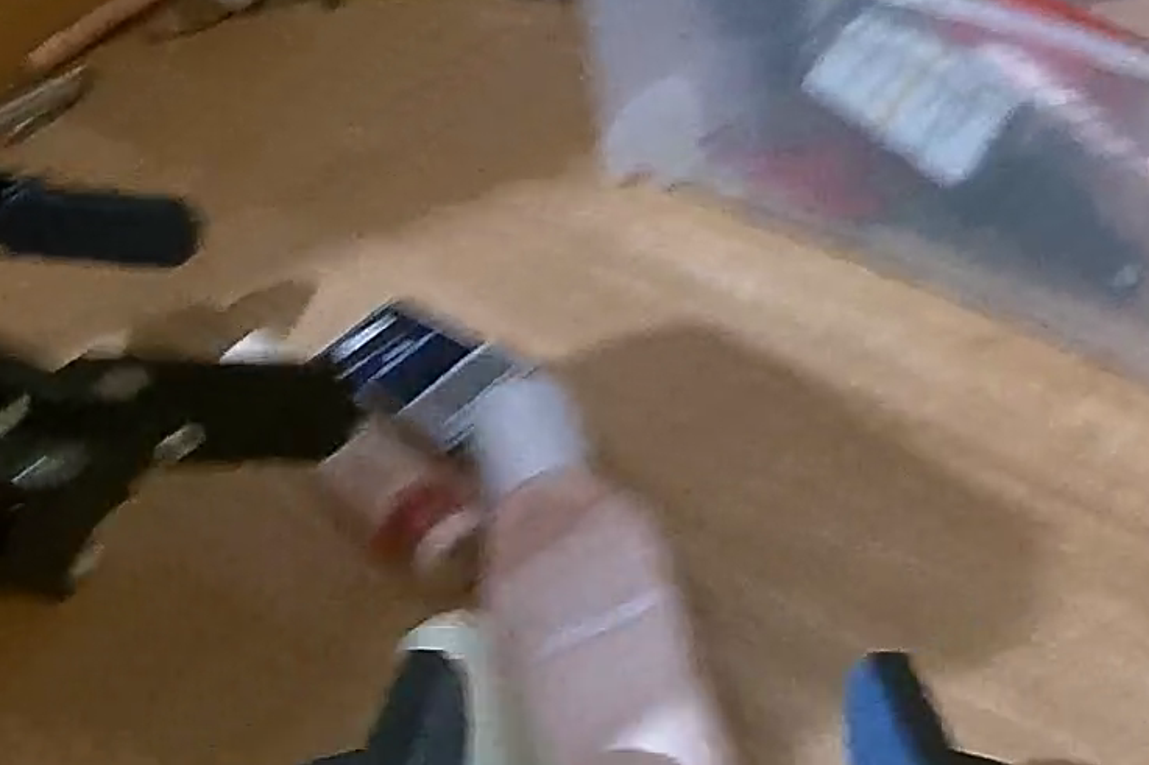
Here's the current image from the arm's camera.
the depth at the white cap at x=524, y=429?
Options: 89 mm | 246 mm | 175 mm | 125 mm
175 mm

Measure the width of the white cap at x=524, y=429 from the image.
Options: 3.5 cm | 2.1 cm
2.1 cm

